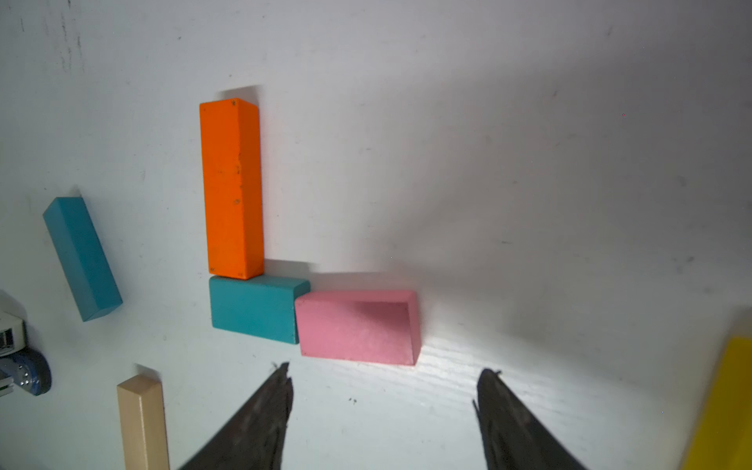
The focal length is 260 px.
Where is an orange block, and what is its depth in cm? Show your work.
Location: (231, 144)
Endpoints: (204, 190), (260, 187)
Size in pixels = √((260 − 204)² + (190 − 187)²) = 56 px
Real size ≈ 3.1 cm
Depth = focal length × real size / size in pixels = 260 × 3.1 / 56 = 14.4 cm
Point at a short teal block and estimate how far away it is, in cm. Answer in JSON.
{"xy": [254, 304], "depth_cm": 13.9}
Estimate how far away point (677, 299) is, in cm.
9.5
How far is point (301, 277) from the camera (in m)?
0.145
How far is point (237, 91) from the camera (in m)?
0.145
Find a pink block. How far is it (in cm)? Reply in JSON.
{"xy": [353, 325], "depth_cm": 12.1}
